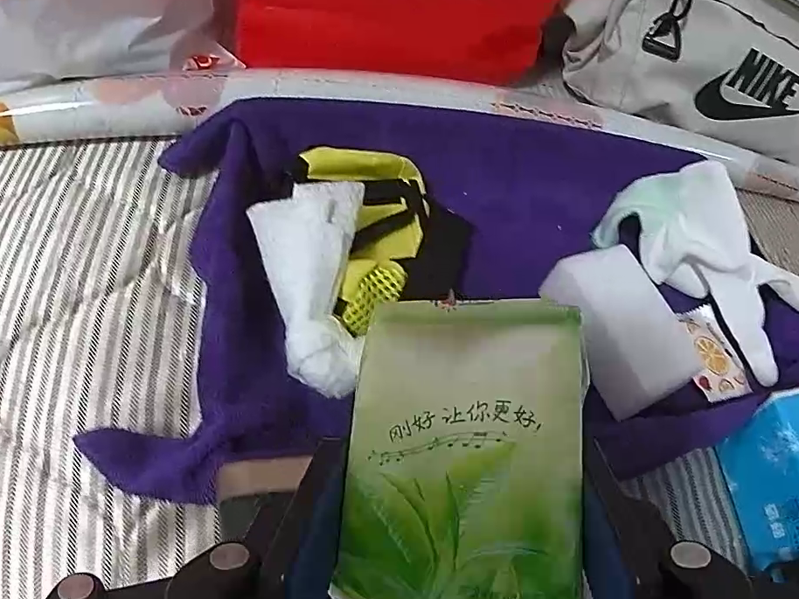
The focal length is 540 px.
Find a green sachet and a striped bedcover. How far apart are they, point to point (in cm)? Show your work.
Green sachet: pixel (464, 468), depth ≈ 10.3 cm
Striped bedcover: pixel (12, 302), depth ≈ 19.7 cm
Difference across the image ≈ 22.3 cm
Depth difference = 19.7 − 10.3 = 9.4 cm
Total distance = √(difference across the image² + depth difference²) = √(22.3² + 9.4²) = 24.2 cm
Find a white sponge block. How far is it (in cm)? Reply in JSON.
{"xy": [639, 350], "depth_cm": 24.0}
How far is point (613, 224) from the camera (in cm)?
30.3
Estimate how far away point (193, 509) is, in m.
0.18
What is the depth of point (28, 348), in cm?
18.9
